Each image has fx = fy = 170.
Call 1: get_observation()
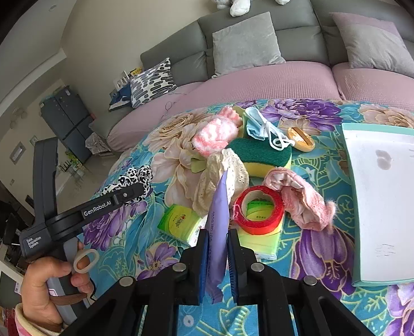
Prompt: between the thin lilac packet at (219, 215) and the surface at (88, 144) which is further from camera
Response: the surface at (88, 144)

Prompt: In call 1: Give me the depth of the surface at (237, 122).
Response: roughly 32.6 centimeters

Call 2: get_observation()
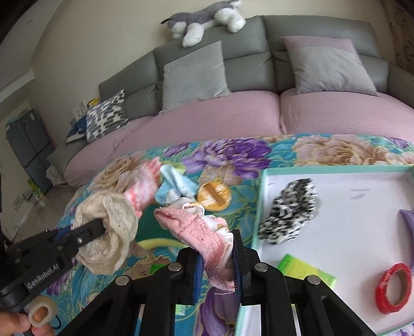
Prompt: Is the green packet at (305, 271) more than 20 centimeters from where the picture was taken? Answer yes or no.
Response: no

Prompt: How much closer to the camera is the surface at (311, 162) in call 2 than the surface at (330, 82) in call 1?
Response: 16.2 centimeters

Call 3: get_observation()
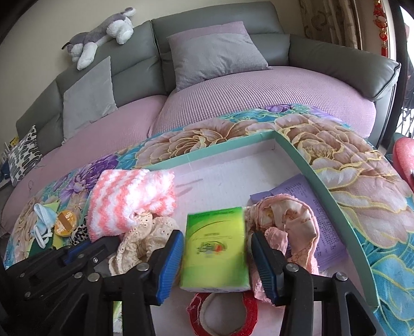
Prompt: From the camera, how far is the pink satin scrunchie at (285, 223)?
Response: roughly 11.0 centimeters

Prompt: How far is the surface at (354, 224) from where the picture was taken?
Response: roughly 11.1 centimeters

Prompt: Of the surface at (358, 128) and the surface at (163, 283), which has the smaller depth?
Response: the surface at (163, 283)

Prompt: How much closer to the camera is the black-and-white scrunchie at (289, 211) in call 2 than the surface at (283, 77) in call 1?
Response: 33.0 centimeters

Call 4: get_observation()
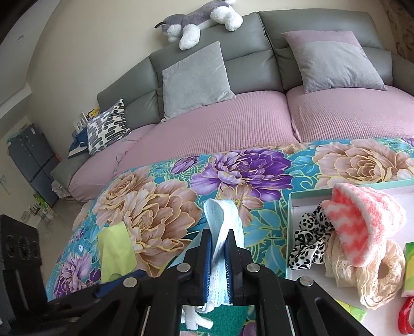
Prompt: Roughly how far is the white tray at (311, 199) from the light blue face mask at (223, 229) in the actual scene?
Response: roughly 16.4 centimeters

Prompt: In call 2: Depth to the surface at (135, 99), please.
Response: roughly 118.0 centimeters

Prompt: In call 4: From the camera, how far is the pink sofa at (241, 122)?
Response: roughly 50.7 centimeters

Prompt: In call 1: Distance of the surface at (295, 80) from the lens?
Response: roughly 46.6 centimeters

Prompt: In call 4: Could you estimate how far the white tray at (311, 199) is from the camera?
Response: roughly 20.0 centimeters

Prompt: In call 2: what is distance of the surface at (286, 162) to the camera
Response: roughly 29.2 centimeters

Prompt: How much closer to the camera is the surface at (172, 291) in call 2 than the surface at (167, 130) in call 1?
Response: 46.5 centimeters

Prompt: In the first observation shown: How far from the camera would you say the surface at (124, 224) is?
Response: roughly 29.8 centimeters

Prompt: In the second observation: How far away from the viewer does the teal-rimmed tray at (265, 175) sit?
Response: roughly 24.6 centimeters

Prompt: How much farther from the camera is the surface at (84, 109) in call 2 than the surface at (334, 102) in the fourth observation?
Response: 114.8 centimeters

